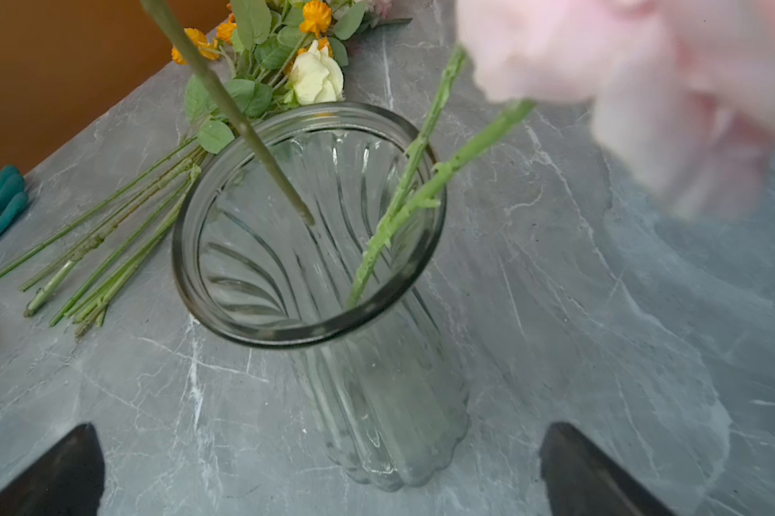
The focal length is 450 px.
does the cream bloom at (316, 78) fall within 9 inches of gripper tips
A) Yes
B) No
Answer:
B) No
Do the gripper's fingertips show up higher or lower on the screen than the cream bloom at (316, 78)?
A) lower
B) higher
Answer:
A) lower
